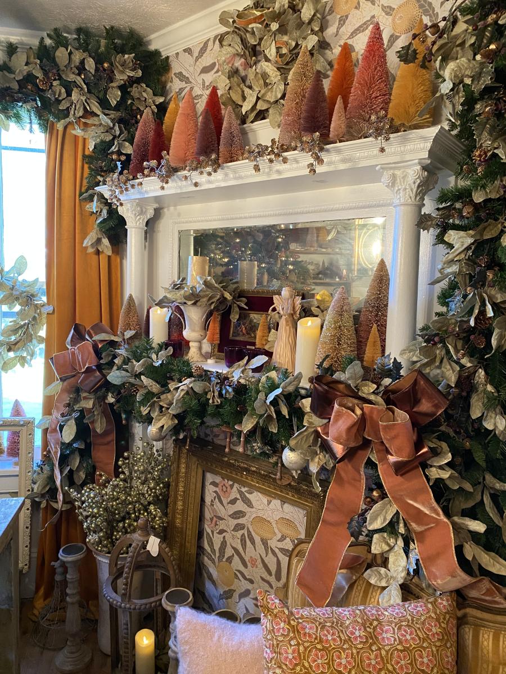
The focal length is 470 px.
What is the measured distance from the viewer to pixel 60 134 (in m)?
2.12

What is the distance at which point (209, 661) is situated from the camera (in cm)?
107

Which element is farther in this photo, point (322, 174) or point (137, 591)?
point (137, 591)

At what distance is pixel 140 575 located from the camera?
186cm

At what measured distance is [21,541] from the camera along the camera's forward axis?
2100 mm

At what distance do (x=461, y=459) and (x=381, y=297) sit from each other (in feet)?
1.66

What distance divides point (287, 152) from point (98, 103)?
109cm

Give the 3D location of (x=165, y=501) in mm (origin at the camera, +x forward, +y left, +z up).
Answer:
(1901, 355, -666)

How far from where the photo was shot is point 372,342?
1359 mm

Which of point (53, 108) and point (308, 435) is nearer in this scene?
point (308, 435)

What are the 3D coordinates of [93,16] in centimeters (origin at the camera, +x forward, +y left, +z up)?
(194, 66, 132)

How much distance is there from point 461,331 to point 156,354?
40.7 inches

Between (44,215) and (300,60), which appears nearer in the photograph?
(300,60)

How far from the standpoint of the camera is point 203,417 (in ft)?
5.11

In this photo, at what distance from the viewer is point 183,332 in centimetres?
184

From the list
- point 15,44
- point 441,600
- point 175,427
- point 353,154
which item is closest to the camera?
point 441,600

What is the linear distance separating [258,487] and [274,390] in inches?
21.0

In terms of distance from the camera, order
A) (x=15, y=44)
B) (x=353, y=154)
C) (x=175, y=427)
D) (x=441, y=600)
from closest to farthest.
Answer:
1. (x=441, y=600)
2. (x=353, y=154)
3. (x=175, y=427)
4. (x=15, y=44)

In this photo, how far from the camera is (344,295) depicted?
131 centimetres

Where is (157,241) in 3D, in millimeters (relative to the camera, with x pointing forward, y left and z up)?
(2150, 435, 438)

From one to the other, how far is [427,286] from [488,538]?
0.69 meters

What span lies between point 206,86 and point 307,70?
64 centimetres

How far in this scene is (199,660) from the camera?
3.54 feet
